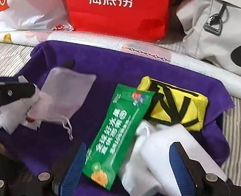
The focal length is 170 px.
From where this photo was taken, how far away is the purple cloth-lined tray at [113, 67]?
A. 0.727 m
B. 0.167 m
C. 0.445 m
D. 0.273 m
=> D. 0.273 m
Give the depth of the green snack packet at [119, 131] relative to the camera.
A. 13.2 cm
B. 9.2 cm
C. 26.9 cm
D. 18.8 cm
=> D. 18.8 cm
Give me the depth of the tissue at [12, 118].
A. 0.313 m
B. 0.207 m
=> B. 0.207 m
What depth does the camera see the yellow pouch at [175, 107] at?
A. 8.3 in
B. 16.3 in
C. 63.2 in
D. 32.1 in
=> A. 8.3 in
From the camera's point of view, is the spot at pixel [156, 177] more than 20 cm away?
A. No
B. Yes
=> A. No
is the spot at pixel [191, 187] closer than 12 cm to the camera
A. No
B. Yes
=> B. Yes
